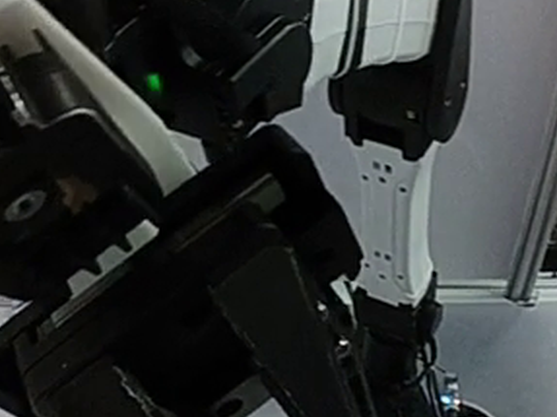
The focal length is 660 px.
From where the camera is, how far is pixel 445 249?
35.16 inches

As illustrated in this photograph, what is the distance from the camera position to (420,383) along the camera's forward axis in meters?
0.687

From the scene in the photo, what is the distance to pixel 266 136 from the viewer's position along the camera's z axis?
164 millimetres

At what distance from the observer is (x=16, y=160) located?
0.084 metres

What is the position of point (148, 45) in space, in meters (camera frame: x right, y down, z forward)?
(-0.048, -0.060, 0.235)

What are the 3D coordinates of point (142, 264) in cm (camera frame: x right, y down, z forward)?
(-3.1, 1.3, 15.0)

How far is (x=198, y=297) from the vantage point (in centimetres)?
14.9

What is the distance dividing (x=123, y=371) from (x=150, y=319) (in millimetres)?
13

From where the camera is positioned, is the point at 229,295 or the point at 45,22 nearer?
the point at 45,22

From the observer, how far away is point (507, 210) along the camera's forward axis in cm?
87.1

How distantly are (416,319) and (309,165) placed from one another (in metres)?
0.496

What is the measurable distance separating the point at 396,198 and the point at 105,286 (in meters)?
0.412

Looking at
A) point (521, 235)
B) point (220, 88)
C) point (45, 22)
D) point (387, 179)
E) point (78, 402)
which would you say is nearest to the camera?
point (45, 22)

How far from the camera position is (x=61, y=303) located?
0.502 feet

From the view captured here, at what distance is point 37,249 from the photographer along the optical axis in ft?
0.347

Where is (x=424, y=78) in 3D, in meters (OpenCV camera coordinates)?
(0.101, -0.091, 0.450)

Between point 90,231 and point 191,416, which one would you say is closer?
point 90,231

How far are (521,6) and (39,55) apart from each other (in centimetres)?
77.2

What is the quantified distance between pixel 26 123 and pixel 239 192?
3.17 inches

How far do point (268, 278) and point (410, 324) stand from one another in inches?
20.41

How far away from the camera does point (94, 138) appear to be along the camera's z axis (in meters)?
0.092

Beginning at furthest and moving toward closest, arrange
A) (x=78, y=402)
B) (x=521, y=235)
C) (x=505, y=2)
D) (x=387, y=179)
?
(x=521, y=235) > (x=505, y=2) > (x=387, y=179) > (x=78, y=402)

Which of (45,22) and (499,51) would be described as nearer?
(45,22)
